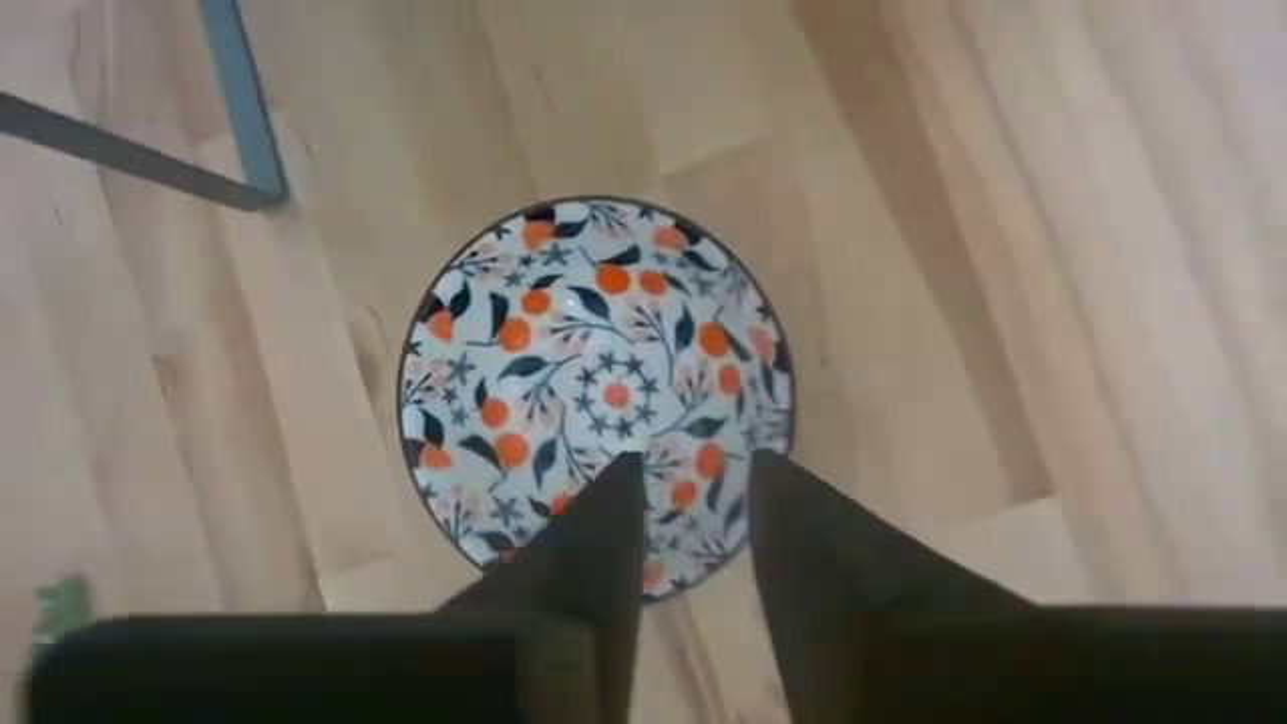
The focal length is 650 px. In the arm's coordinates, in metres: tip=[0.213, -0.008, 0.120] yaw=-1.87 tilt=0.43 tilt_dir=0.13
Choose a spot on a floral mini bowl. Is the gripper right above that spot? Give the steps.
Floral mini bowl: at (606, 383)
Spot straight below the gripper: (733, 431)
Error right in the picture: about -0.047 m
Error up in the picture: about 0.016 m
Picture right, in the arm's axes = (cos(yaw), sin(yaw)) = (cos(-1.87), sin(-1.87)) = (-0.295, -0.956)
Picture up, in the arm's axes = (-sin(yaw), cos(yaw)) = (0.956, -0.295)
Move = error right * picture right + error up * picture up = -0.047 * (-0.295, -0.956) + 0.016 * (0.956, -0.295) = (0.029, 0.040) m
New position = tip + move = (0.213, -0.008) + (0.029, 0.040) = (0.242, 0.032) m
Distance to move = sqrt(0.029^2 + 0.040^2) = 0.049 m
Lined up (within 0.02 m)? 0.049 >= 0.02, so no
